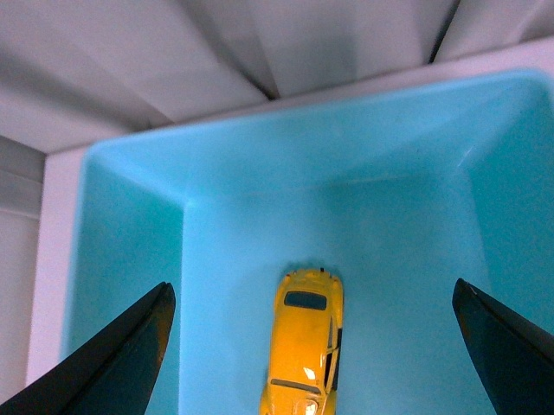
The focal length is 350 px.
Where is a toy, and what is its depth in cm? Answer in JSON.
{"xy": [304, 354], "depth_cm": 20.1}
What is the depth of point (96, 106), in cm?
26.6
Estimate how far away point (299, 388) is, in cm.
20.3
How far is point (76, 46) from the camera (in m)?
0.20
